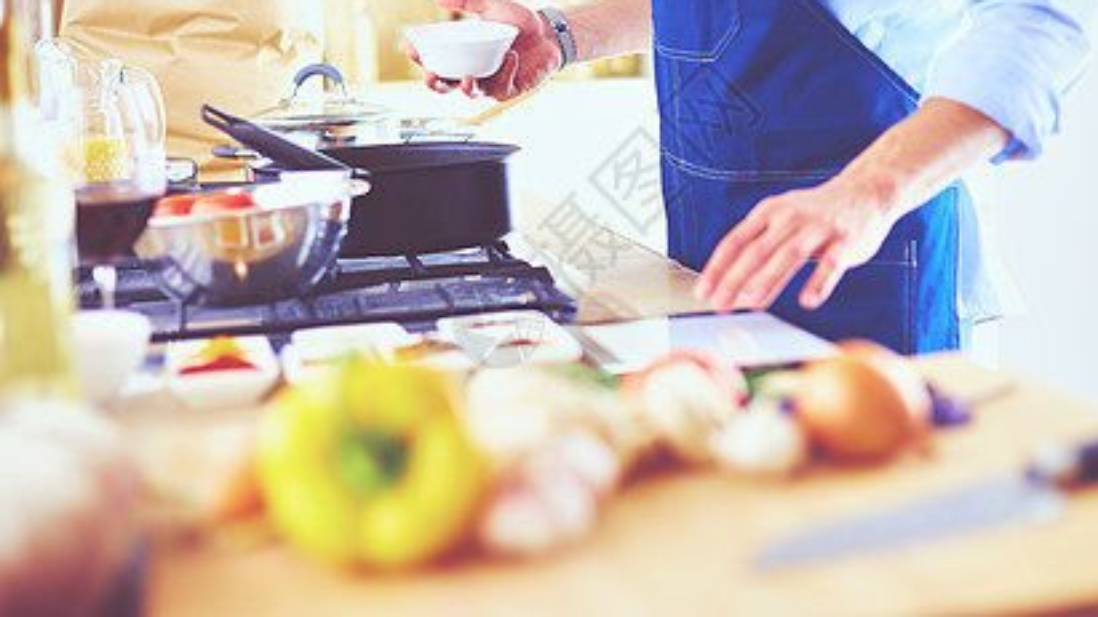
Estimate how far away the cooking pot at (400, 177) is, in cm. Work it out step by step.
Endpoints: (200, 110), (517, 150)
True span ≈ 30.9 cm
Span in the image = sqrt((517 - 200)^2 + (150 - 110)^2) = 320 px
Focal length ≈ 1550 px
Depth = focal length * true span / span in the image = 1550 * 30.9 / 320 = 149.7 cm
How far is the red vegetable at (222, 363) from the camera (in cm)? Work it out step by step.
Endpoints: (177, 371), (257, 365)
True span ≈ 5.4 cm
Span in the image = sqrt((257 - 177)^2 + (371 - 365)^2) = 80 px
Depth = focal length * true span / span in the image = 1550 * 5.4 / 80 = 104.6 cm
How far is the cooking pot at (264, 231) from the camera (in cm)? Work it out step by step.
Endpoints: (142, 237), (366, 193)
True span ≈ 18.8 cm
Span in the image = sqrt((366 - 142)^2 + (237 - 193)^2) = 228 px
Depth = focal length * true span / span in the image = 1550 * 18.8 / 228 = 127.8 cm
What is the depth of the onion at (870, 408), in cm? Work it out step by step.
Endpoints: (794, 401), (931, 401)
True span ≈ 7.3 cm
Span in the image = 931 - 794 = 137 px
Depth = focal length * true span / span in the image = 1550 * 7.3 / 137 = 82.6 cm
